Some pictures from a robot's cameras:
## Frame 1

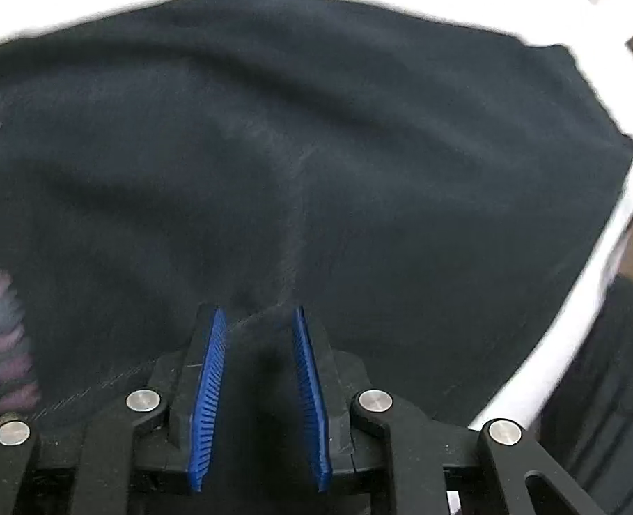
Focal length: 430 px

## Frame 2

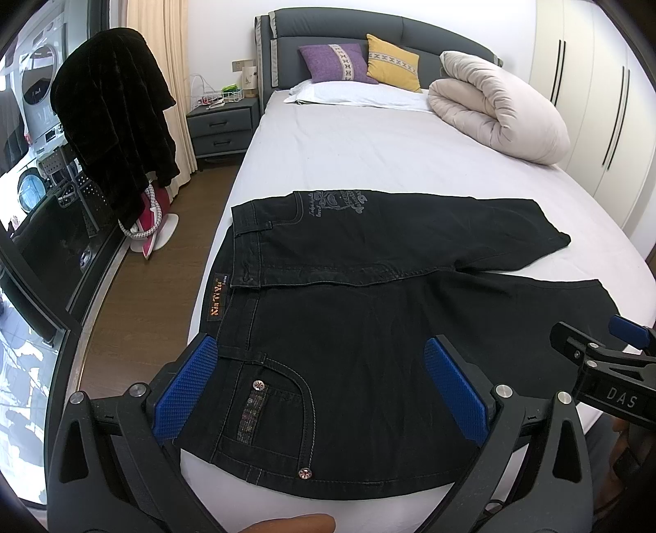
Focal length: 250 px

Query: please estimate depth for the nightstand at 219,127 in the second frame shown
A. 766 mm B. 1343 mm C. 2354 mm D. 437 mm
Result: B. 1343 mm
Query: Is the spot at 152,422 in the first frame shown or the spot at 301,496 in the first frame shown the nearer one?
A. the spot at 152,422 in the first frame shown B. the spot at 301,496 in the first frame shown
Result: A. the spot at 152,422 in the first frame shown
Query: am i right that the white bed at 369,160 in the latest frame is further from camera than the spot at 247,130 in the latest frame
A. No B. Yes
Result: A. No
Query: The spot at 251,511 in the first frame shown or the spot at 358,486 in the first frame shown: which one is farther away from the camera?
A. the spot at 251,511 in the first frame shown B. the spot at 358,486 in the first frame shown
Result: A. the spot at 251,511 in the first frame shown
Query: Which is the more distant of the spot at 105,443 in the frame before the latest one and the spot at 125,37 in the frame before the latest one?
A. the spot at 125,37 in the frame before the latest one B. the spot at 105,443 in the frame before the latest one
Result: A. the spot at 125,37 in the frame before the latest one
